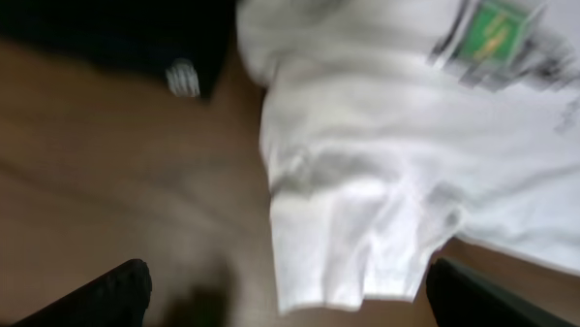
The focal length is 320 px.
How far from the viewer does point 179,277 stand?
0.299m

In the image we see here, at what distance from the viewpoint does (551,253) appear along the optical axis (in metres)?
0.351

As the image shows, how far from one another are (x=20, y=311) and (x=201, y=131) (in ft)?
0.760

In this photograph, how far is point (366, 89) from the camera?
302 millimetres

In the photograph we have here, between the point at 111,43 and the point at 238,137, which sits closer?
the point at 111,43

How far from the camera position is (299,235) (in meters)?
0.310

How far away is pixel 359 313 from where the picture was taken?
32.8 centimetres

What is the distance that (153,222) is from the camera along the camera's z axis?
11.41 inches

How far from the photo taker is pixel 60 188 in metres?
0.275

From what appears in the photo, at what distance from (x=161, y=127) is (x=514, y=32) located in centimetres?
35.9

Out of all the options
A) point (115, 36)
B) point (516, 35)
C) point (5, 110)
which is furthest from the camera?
point (516, 35)

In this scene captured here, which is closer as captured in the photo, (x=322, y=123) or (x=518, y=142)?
(x=322, y=123)

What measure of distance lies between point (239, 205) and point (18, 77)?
21.5 cm

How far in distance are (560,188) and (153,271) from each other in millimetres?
435

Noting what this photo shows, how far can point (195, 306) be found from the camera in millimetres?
304

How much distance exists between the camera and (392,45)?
0.986ft

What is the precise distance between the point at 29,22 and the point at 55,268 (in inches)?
8.16

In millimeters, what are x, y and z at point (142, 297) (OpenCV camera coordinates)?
(-43, 39, 91)

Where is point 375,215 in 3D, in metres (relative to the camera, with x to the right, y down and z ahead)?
(0.086, 0.053, 0.318)

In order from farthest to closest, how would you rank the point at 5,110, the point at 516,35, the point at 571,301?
the point at 571,301 → the point at 516,35 → the point at 5,110

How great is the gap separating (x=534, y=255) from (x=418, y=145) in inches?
7.55

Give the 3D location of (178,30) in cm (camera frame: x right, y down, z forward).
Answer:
(-8.1, -9.6, 22.6)

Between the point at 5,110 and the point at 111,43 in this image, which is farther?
the point at 5,110
